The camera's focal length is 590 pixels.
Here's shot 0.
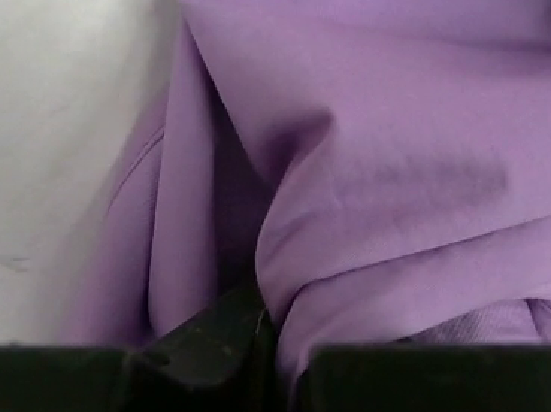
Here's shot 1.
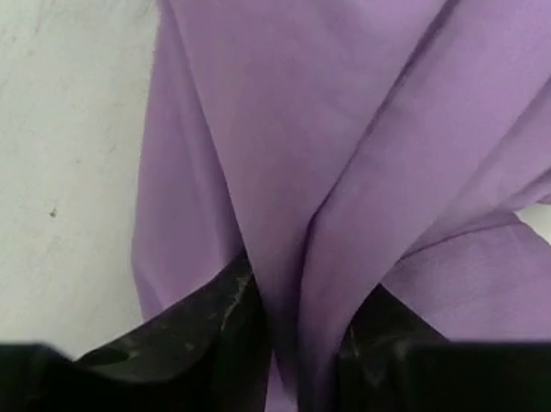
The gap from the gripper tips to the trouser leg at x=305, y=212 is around 2 cm.
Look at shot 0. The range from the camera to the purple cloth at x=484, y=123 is 12 cm.
